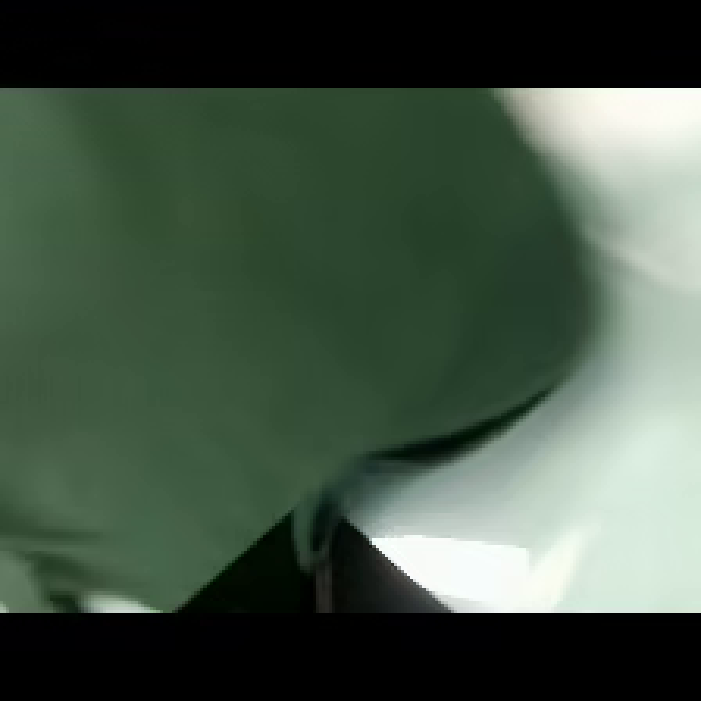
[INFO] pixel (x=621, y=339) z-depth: 6.8 inches
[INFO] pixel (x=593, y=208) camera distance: 6.4 inches
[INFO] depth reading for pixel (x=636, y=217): 6.2 inches
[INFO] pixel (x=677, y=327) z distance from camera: 6.4 inches
